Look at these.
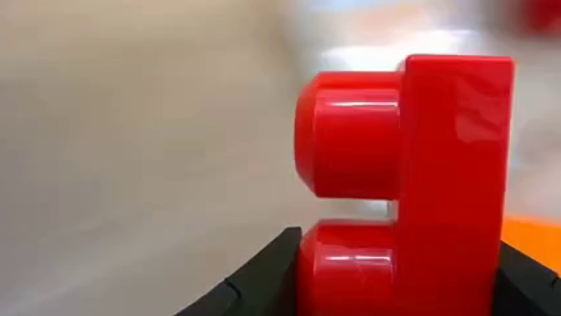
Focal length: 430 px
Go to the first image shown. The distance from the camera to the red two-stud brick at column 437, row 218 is 7.2 cm.
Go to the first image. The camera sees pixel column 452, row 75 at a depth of 7.0 cm.
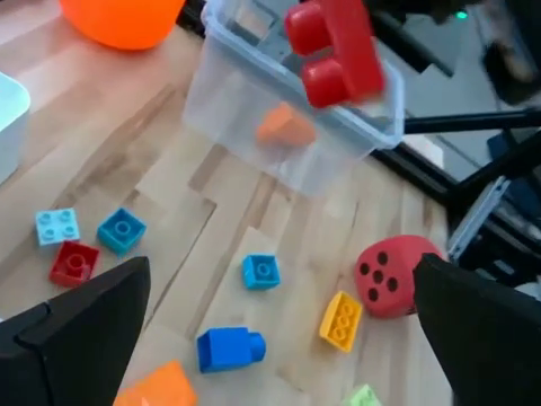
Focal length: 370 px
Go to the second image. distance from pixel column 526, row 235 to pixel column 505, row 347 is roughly 80.8 cm
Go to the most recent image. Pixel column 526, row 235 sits 74.2 cm from the camera.
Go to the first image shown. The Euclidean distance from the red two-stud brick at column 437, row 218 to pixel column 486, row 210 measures 0.9 cm.
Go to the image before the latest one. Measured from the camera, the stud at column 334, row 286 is 7.8 cm away.
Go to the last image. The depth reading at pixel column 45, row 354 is 5.8 cm.
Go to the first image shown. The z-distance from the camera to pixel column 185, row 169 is 17.2 cm.
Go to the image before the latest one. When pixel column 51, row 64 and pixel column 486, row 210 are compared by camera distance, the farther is pixel column 51, row 64.
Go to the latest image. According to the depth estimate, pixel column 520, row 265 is 72.8 cm from the camera.
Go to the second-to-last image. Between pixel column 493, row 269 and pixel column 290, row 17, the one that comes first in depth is pixel column 493, row 269.
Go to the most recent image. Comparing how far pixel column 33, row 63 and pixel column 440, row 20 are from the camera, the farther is pixel column 33, row 63.
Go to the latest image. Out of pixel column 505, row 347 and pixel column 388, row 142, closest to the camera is pixel column 505, row 347.
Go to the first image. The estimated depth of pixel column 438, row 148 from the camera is 7.1 cm.
